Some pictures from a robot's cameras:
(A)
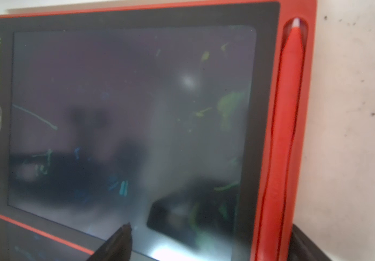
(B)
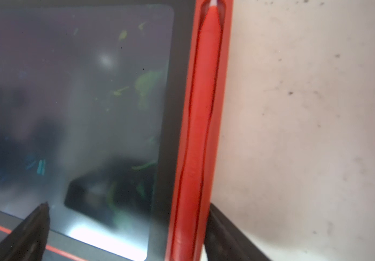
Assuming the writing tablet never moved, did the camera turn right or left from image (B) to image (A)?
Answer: left
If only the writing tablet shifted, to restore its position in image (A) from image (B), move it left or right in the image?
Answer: right
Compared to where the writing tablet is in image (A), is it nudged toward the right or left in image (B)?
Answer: left
